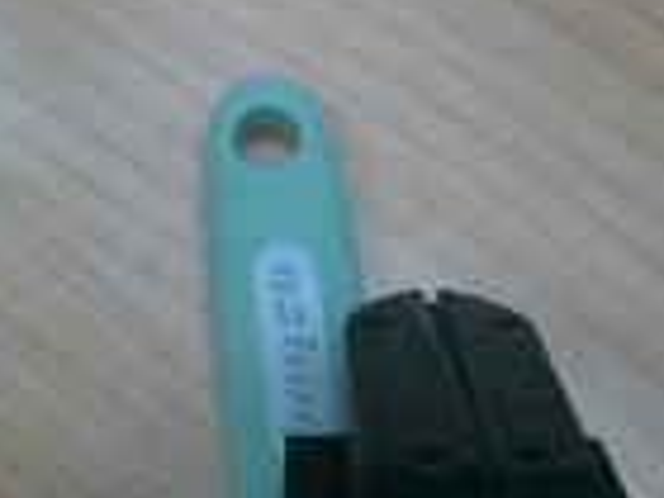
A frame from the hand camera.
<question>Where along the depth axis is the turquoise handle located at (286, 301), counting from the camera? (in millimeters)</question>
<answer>Approx. 117 millimeters.</answer>
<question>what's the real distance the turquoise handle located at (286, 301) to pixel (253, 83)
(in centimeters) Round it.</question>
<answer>Approx. 3 centimeters.</answer>
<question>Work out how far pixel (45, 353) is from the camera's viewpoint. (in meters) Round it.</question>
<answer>Approx. 0.12 meters.</answer>
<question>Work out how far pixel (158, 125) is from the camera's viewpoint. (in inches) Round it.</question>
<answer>Approx. 5 inches.</answer>
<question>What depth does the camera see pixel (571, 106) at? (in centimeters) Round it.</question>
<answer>Approx. 13 centimeters.</answer>
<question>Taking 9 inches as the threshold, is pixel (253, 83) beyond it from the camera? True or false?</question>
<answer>False.</answer>
